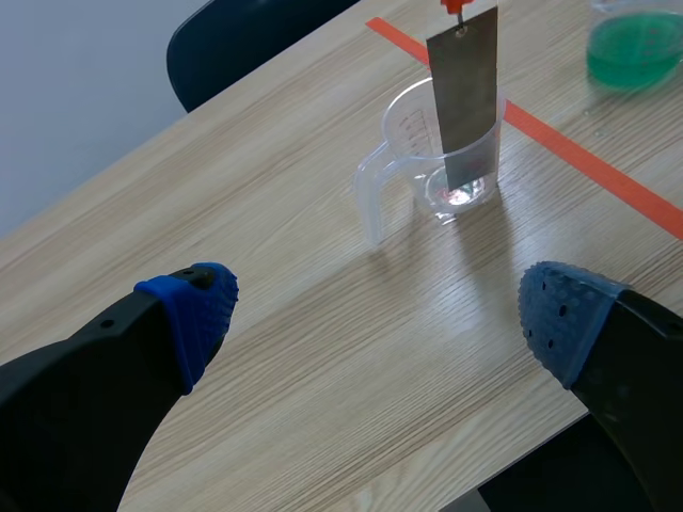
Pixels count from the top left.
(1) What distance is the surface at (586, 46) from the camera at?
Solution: Roughly 16.4 inches
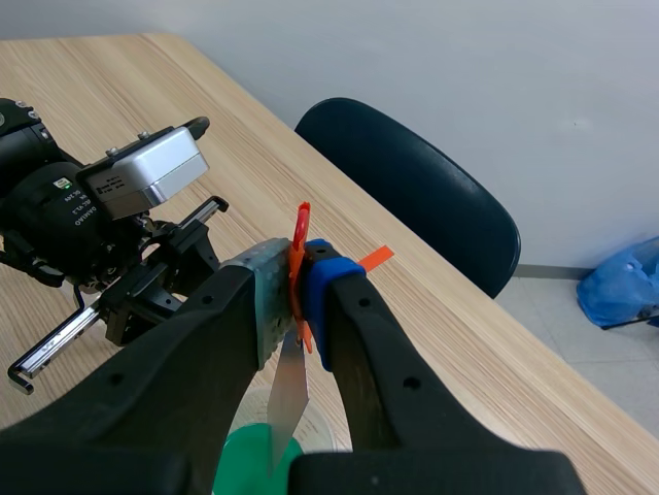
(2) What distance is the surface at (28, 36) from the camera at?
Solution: Roughly 30.2 inches
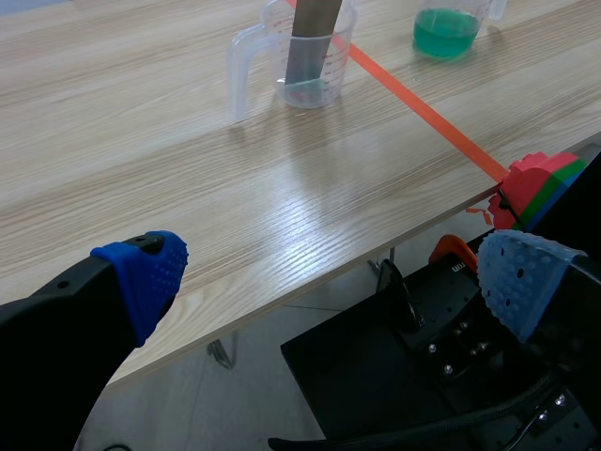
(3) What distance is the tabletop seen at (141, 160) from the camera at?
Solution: Roughly 14.3 inches
